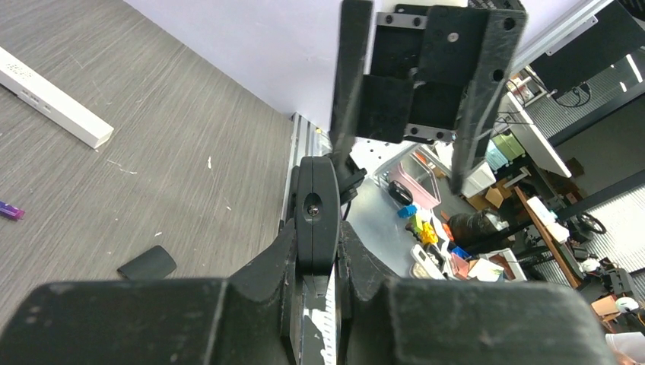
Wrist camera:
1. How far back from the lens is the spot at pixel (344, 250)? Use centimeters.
Roughly 10.2 cm.
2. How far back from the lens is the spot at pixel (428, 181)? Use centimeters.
Roughly 114.3 cm.
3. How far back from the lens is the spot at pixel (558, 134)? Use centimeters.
Roughly 377.3 cm.
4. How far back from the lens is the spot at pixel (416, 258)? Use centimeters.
Roughly 82.4 cm.
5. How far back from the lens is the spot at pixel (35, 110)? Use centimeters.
Roughly 40.4 cm.
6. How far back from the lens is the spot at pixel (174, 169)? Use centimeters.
Roughly 49.8 cm.
